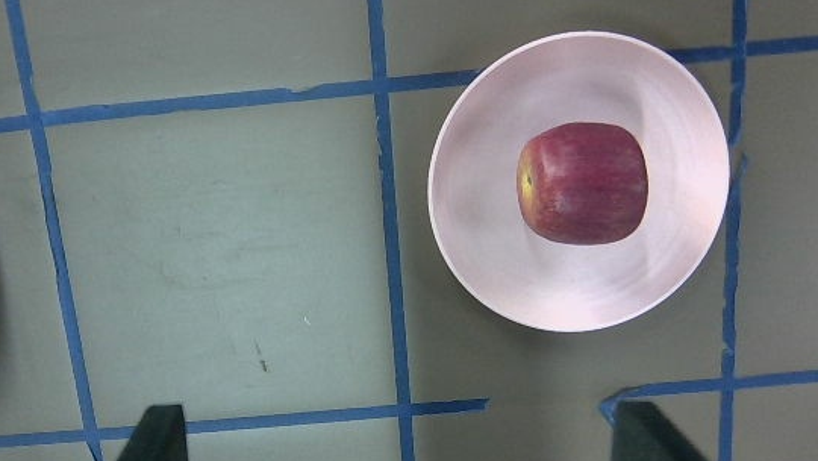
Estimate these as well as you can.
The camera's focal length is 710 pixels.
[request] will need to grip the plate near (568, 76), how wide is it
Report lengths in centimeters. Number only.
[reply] 19.5
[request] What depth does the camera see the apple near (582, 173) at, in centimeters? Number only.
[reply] 41.0
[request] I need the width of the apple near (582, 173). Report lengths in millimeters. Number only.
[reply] 76
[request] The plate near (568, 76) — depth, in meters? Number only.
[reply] 0.464
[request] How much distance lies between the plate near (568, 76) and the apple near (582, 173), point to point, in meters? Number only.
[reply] 0.088
